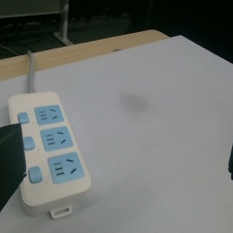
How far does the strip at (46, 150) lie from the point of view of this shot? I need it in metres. The camera is 0.239 m from the strip at (46, 150).
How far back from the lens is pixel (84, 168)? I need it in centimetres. 23.3 cm or so.
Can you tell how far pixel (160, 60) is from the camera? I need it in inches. Around 20.4 in.
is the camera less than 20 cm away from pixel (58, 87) no
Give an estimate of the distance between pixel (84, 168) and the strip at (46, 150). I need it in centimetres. About 4.9 cm apart.
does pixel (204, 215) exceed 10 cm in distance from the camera yes
